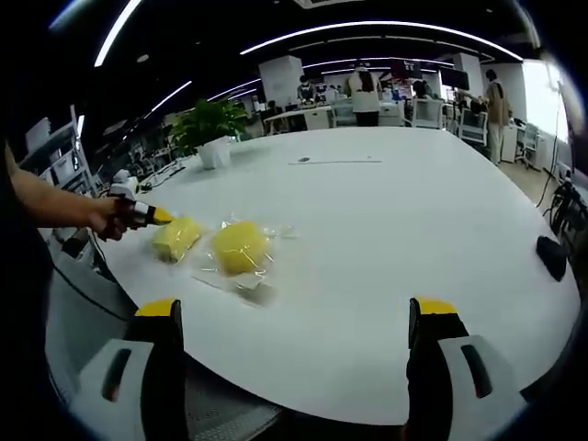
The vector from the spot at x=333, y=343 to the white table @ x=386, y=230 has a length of 190 millimeters.
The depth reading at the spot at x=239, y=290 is 241 millimeters.
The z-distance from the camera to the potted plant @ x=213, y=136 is 734 millimeters.
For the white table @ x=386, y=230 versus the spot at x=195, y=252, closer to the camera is the white table @ x=386, y=230.
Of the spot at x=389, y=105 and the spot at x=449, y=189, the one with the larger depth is the spot at x=389, y=105.
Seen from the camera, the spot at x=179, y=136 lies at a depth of 703 millimeters.
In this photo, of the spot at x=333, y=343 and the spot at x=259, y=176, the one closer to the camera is the spot at x=333, y=343.
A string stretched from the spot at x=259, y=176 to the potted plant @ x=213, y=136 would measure 365 millimeters.
